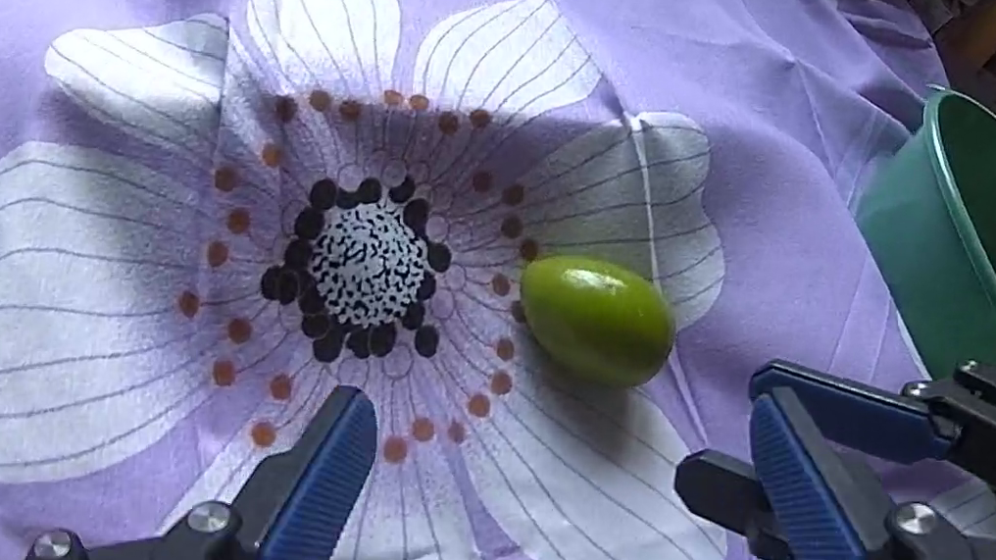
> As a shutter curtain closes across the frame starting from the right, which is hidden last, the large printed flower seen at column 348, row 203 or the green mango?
the large printed flower
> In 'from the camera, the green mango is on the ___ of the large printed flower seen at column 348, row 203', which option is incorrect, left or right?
left
